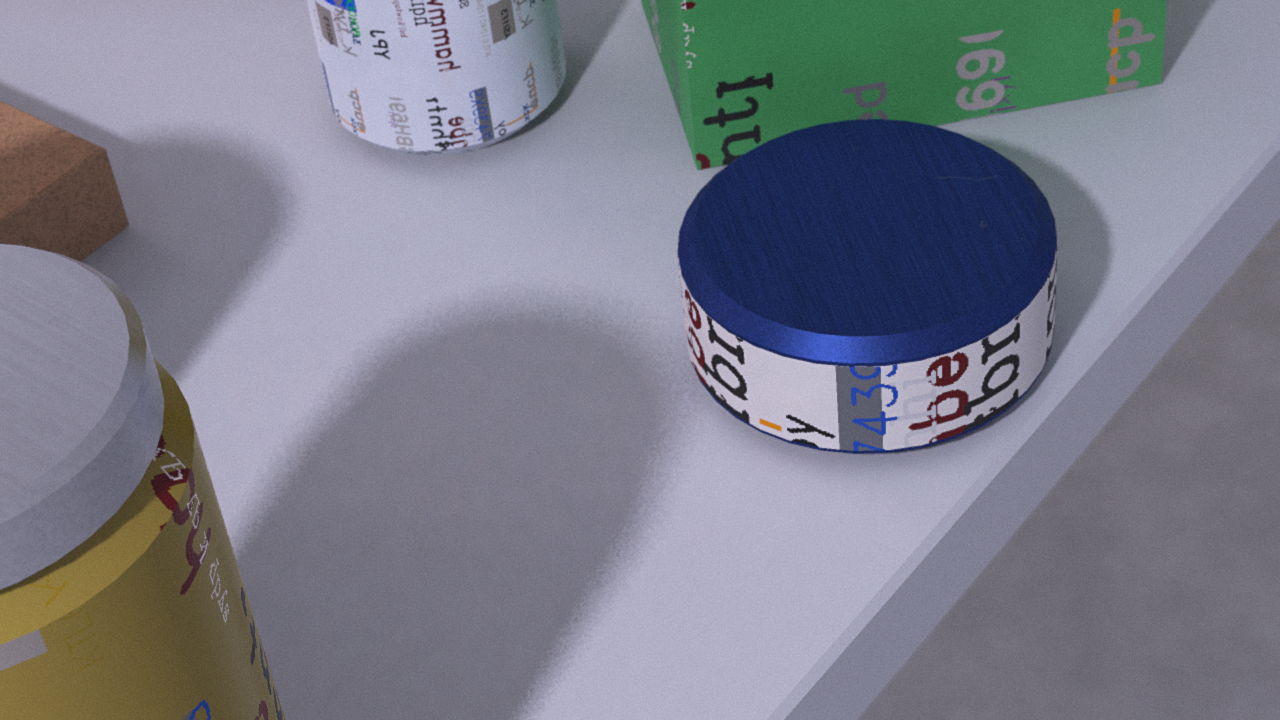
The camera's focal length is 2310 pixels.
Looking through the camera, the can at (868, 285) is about 0.502 m away.
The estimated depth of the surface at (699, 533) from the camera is 0.500 m.
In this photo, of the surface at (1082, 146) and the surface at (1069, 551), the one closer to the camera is the surface at (1082, 146).
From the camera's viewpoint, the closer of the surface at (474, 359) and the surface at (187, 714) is the surface at (187, 714).
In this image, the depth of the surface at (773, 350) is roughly 0.495 m.
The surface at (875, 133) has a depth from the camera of 0.541 m.
